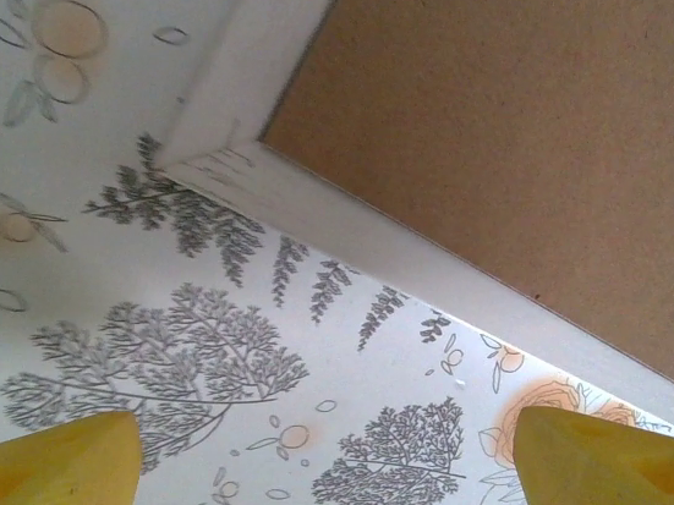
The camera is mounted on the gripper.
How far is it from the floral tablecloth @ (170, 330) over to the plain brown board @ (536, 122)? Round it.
~12 cm.
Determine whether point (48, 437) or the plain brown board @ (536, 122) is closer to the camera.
Point (48, 437).
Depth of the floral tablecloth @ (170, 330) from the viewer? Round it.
~12 cm.
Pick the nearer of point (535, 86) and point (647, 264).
Point (535, 86).
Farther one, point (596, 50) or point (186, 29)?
Point (596, 50).
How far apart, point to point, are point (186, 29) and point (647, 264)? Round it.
~17 cm.
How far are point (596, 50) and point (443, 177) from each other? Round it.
~6 cm.
